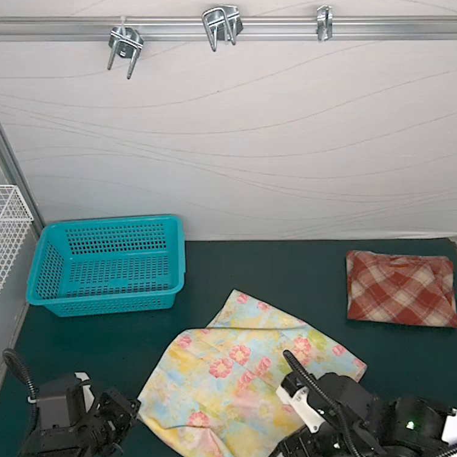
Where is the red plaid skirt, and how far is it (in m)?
(403, 288), 1.103 m
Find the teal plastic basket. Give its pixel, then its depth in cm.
(132, 264), 118.8 cm
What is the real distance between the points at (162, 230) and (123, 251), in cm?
12.5
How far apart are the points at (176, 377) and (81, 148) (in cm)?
57.5
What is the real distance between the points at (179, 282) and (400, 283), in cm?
55.1
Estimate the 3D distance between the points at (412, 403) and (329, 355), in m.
0.430
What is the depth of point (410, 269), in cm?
113.7
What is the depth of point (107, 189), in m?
1.133
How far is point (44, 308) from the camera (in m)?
1.026
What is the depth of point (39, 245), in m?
1.090
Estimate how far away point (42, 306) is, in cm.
101.3
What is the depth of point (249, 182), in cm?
113.2
